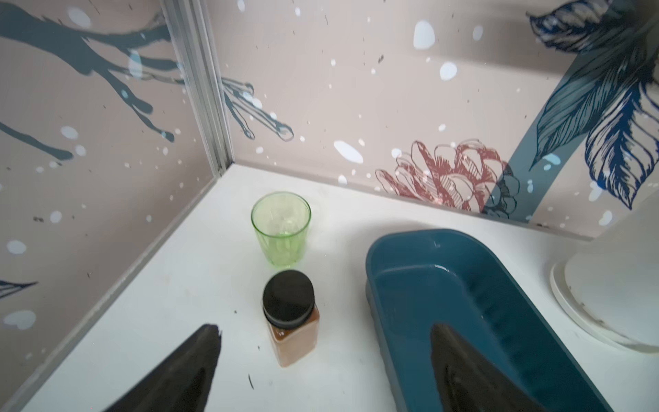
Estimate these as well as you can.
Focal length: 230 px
**is it lined up with the orange spice jar at pixel (x=291, y=312) within 4 centimeters or not
(yes/no)**
No.

**I'd like the distance from the camera to the orange spice jar at pixel (x=291, y=312). Measure in centimetres. Number only.**
17.9

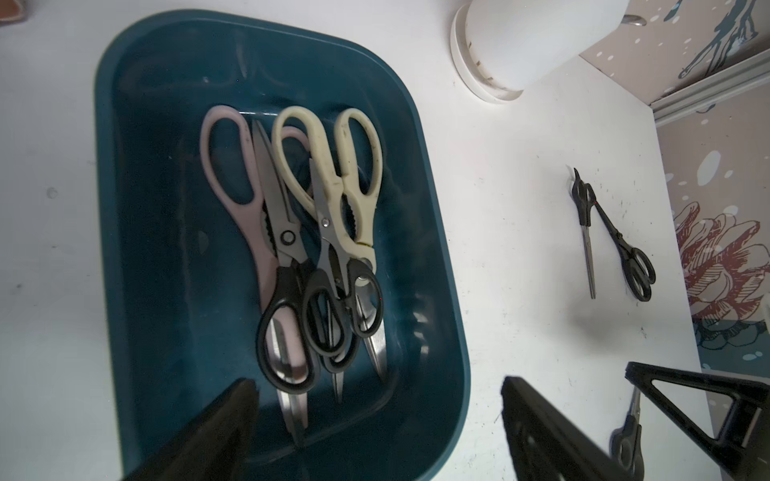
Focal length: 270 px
**I'd like the distance from the camera to the dark teal storage box at pixel (x=191, y=61). Measure in centimetres. Number only.**
14.6

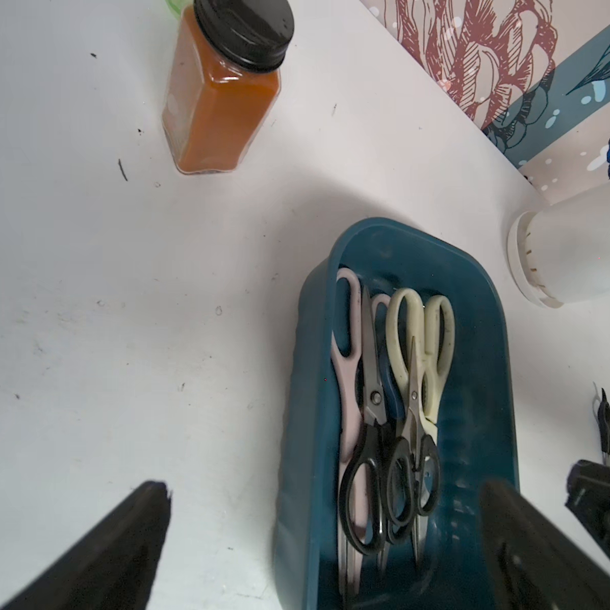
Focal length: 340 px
**I'd like the distance from the camera to the orange spice jar at pixel (x=234, y=34). Measure in centimetres. Number only.**
14.4

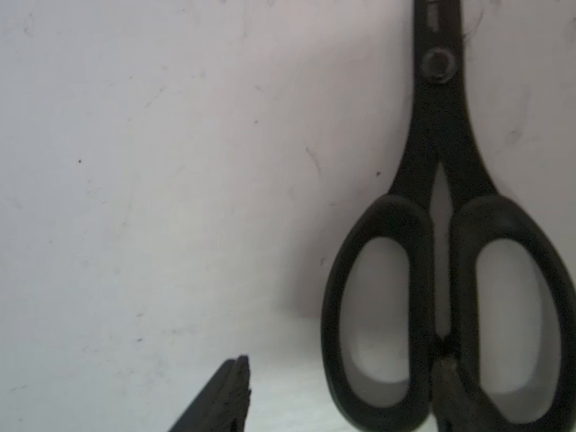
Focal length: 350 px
**I'd like the distance from the camera to the black-handled scissors at pixel (x=489, y=217). Measure in centimetres. Number only.**
9.8

